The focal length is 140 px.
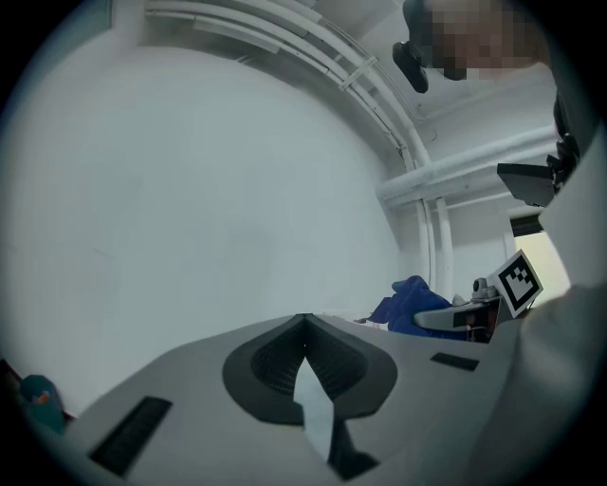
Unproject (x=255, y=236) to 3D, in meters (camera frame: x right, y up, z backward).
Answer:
(-0.201, 0.033, -0.597)

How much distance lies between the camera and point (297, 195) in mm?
744

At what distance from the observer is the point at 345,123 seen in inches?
46.38

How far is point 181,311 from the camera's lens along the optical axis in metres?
0.395

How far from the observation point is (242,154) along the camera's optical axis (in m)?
0.598

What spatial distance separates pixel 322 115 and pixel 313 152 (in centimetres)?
54.9

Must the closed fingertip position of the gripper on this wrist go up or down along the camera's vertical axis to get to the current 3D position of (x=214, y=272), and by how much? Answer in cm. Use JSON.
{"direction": "down", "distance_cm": 5.4}

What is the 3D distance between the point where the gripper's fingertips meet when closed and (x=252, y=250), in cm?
52.1

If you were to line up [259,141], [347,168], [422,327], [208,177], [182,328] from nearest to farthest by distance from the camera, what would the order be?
1. [422,327]
2. [182,328]
3. [208,177]
4. [259,141]
5. [347,168]

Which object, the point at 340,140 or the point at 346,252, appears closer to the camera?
the point at 346,252

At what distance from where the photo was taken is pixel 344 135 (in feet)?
3.667

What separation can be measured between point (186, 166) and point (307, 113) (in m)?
0.983

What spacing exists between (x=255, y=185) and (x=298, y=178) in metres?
0.256

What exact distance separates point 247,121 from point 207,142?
28.0 cm

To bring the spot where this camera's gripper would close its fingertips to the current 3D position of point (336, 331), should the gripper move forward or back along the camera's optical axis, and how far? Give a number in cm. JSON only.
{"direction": "back", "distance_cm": 2.9}

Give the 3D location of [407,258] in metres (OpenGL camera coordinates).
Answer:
(1.116, -0.152, -1.327)

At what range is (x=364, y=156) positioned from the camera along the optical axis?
49.25 inches

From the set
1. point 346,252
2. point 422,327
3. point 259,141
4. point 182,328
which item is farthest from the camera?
point 346,252

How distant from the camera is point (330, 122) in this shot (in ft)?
3.397

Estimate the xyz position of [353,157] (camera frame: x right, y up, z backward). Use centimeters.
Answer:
(45.1, 77.7, -112.1)

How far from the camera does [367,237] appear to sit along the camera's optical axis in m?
1.050

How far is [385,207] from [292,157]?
1064 millimetres

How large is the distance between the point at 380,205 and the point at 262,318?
1349 mm

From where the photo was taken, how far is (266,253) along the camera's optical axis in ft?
2.021

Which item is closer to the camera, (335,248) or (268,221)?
(268,221)

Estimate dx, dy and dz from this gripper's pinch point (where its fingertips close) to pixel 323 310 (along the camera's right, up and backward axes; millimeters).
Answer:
(109, -312, -632)

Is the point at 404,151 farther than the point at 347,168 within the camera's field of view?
Yes
